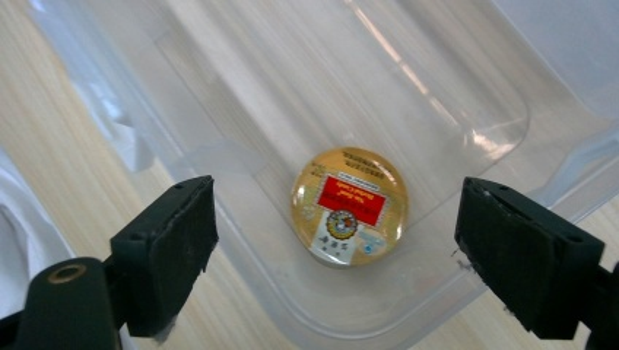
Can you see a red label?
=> Yes.
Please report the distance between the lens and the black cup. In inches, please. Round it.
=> This photo doesn't show any black cup.
